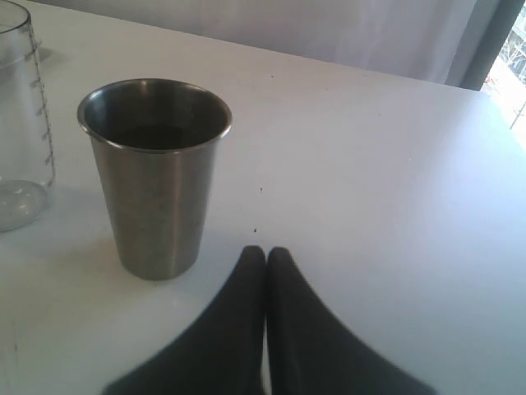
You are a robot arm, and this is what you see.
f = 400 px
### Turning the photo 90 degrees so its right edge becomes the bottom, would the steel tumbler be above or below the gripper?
Above.

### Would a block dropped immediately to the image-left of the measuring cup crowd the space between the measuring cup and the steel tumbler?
No.

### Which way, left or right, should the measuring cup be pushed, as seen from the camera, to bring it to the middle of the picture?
Right.

